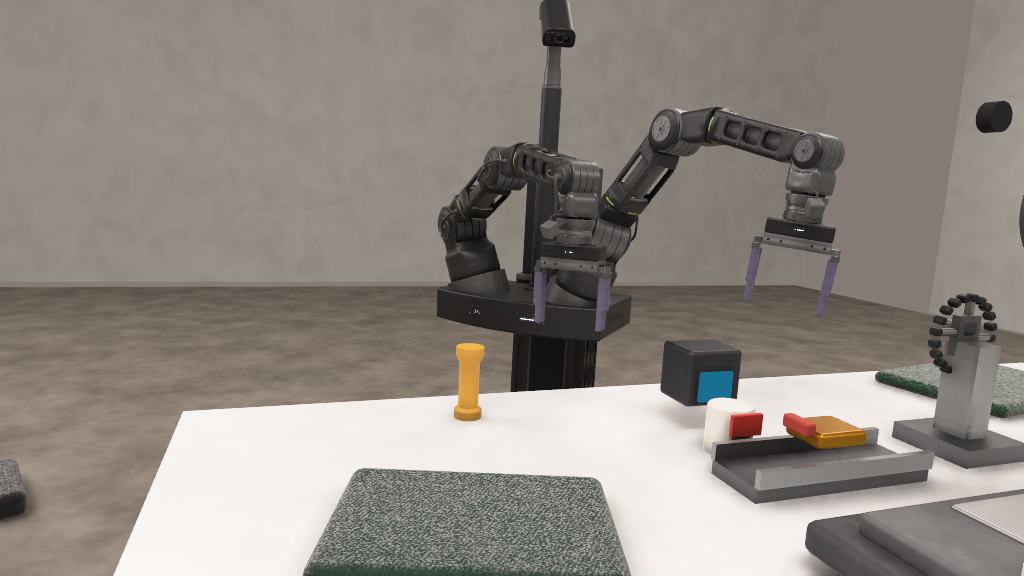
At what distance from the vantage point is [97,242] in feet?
22.53

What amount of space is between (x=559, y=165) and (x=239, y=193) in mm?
6820

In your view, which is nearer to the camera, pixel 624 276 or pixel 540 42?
pixel 540 42

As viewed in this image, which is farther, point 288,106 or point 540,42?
point 540,42

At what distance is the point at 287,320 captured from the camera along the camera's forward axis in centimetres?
554.6

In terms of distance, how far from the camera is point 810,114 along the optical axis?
9491 mm

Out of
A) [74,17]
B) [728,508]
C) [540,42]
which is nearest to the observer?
[728,508]

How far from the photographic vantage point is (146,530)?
0.77 metres

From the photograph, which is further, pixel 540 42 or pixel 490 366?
pixel 540 42

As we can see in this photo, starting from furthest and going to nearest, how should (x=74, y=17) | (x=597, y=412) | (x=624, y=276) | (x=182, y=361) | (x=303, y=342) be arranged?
(x=624, y=276), (x=74, y=17), (x=303, y=342), (x=182, y=361), (x=597, y=412)

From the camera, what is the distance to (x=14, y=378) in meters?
3.72

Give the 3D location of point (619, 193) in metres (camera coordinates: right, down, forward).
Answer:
(0.244, -0.214, 1.495)

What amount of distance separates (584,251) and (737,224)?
8.81 metres

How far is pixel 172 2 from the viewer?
22.099ft

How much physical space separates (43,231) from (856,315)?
28.132ft

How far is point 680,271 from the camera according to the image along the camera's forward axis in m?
9.21

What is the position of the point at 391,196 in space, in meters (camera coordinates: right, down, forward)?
(-1.418, -1.077, 7.763)

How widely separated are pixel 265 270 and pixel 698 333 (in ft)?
15.59

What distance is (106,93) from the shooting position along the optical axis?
6.68 meters

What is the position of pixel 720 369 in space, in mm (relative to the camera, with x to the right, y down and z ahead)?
(365, 143, 1155)

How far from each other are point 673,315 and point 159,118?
18.644 feet

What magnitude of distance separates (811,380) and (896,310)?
23.595 ft

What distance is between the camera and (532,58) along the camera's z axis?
8.04 metres
